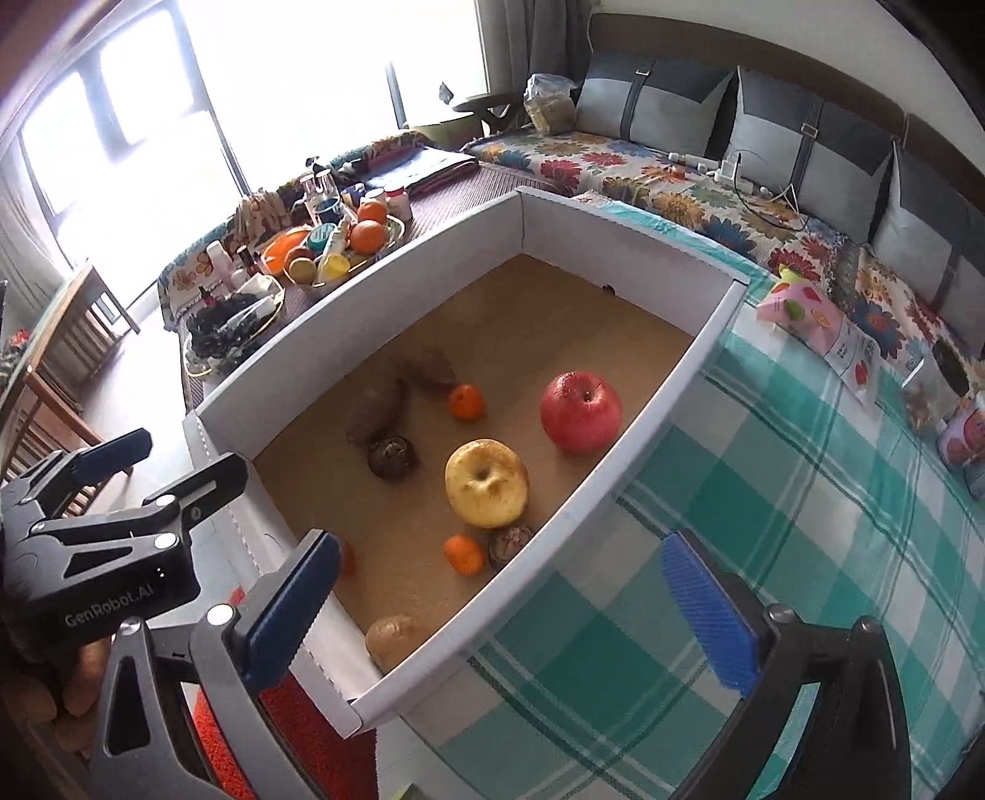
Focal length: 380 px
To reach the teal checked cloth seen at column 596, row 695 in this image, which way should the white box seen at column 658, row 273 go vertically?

down

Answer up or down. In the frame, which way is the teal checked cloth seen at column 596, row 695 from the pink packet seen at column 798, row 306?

down

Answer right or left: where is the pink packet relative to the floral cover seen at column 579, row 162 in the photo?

right

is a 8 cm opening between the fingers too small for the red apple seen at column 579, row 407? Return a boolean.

false

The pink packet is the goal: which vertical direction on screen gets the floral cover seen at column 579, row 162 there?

down

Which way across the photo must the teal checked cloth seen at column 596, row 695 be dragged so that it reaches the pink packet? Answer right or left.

right

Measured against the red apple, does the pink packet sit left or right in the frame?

right

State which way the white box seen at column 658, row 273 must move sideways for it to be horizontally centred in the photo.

left

